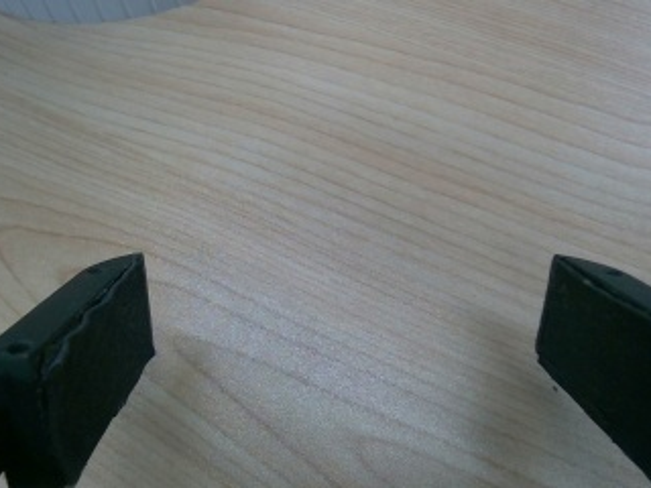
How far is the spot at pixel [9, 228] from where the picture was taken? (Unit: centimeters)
Roughly 12.4 centimeters.
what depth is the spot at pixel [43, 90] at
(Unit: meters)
Roughly 0.151 meters.
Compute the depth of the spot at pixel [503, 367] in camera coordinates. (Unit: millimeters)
Roughly 107 millimeters.
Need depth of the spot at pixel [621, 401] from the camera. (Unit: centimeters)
Roughly 7.0 centimeters.
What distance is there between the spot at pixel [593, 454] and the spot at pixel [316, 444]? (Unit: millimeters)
Roughly 60 millimeters.
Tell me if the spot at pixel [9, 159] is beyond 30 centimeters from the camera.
No.
